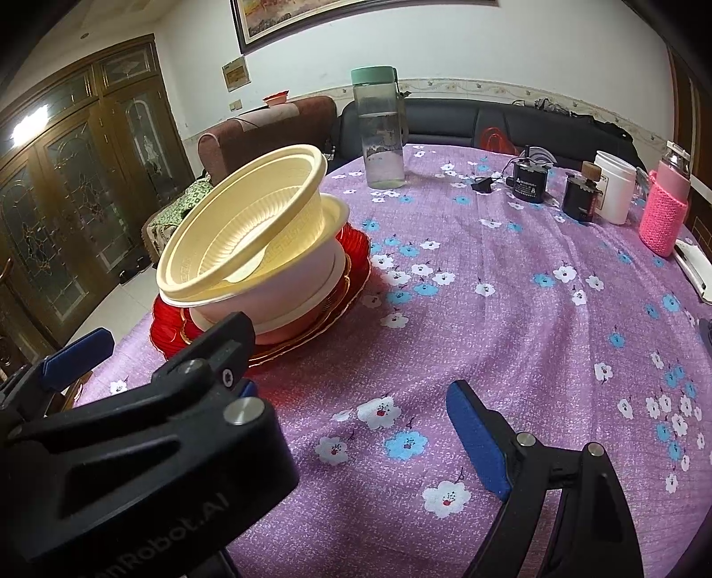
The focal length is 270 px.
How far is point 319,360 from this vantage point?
0.651ft

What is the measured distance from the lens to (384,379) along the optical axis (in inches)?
7.17

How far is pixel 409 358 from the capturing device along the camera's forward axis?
19.2 centimetres

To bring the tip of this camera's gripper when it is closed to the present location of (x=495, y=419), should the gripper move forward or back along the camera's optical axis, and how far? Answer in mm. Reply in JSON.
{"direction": "back", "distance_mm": 48}

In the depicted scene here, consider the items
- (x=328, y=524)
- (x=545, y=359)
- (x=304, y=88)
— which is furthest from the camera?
(x=304, y=88)

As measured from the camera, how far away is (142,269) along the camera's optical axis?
7.140 feet

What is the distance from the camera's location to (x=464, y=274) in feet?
0.809

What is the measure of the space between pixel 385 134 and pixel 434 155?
212 millimetres

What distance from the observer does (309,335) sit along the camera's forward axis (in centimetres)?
17.4

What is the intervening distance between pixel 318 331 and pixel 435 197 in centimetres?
31.3

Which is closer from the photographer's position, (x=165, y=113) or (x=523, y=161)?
(x=523, y=161)

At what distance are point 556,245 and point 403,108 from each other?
30.5 centimetres

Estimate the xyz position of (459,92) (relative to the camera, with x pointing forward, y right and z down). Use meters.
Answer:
(1.148, 0.637, -1.268)

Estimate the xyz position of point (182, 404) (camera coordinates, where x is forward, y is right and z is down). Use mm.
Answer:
(49, -37, 21)

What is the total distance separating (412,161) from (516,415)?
0.534 m

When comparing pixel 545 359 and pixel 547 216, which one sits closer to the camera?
pixel 545 359

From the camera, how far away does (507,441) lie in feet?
0.229

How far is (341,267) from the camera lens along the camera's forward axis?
0.642 feet

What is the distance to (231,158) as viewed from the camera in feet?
3.498

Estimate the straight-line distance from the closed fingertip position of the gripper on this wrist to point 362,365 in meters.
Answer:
0.062

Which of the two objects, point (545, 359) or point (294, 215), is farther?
point (545, 359)

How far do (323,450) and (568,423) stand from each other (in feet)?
0.536

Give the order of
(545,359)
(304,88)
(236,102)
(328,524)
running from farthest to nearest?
(236,102), (304,88), (545,359), (328,524)

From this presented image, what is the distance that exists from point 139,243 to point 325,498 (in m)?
3.284

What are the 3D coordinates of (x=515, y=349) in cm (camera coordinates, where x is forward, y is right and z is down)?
(17.8, 12.3, 3.2)

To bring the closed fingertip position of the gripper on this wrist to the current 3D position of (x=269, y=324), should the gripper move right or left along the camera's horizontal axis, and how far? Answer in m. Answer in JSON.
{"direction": "left", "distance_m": 0.052}

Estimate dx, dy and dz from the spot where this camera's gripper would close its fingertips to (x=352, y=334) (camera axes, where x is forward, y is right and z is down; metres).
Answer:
(0.085, -0.001, -0.015)
